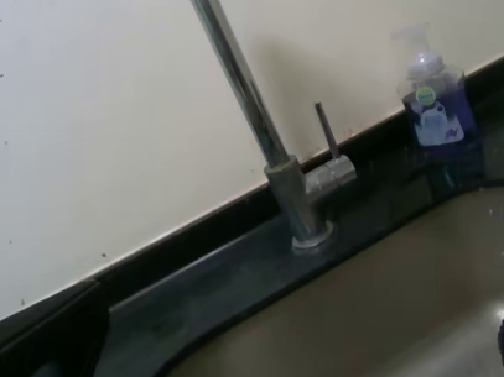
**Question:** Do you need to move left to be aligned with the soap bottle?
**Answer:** No

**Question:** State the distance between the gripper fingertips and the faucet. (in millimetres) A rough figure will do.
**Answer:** 307 mm

